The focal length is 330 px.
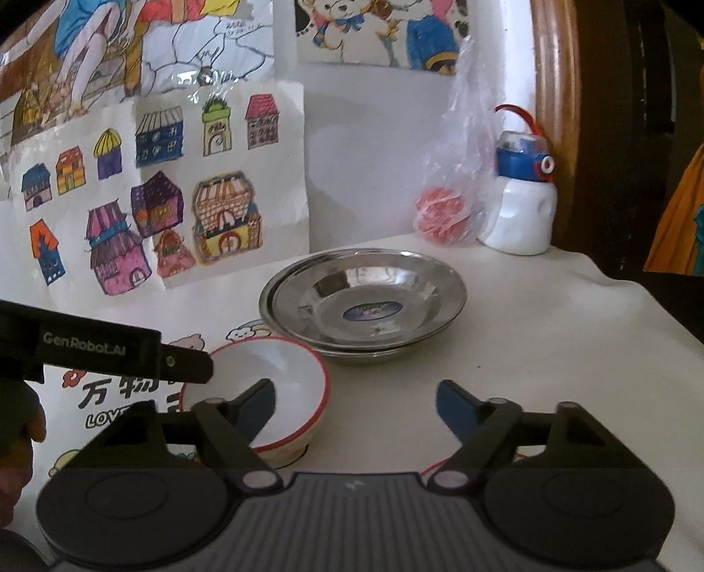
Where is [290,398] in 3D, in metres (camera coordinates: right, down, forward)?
(-0.042, 0.061, 0.205)

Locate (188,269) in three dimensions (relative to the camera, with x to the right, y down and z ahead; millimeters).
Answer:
(-198, -43, 352)

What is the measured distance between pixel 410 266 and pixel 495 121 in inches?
8.03

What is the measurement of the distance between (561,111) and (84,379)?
0.654 meters

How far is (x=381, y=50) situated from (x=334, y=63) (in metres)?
0.069

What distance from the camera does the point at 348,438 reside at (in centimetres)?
18.4

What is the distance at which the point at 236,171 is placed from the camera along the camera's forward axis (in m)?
0.331

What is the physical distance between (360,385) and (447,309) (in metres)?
0.084

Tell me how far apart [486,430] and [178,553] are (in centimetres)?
7.3

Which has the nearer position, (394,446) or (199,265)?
(394,446)

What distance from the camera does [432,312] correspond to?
250 millimetres

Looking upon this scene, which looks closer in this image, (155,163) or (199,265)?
(155,163)

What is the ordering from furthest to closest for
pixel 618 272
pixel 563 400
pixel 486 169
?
pixel 618 272 → pixel 486 169 → pixel 563 400

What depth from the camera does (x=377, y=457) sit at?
0.564 feet

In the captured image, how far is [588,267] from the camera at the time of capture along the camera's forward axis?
34.5 centimetres

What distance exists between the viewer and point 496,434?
0.071 meters

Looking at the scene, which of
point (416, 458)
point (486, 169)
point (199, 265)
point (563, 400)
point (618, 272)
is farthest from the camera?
point (618, 272)

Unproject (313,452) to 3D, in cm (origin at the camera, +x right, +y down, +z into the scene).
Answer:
(-2.4, 8.6, 17.6)

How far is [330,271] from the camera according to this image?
318 millimetres

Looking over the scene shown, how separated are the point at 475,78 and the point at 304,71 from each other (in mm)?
196

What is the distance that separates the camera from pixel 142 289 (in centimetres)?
33.9

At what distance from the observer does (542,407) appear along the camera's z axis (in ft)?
0.617

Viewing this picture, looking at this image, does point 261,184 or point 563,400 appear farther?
point 261,184
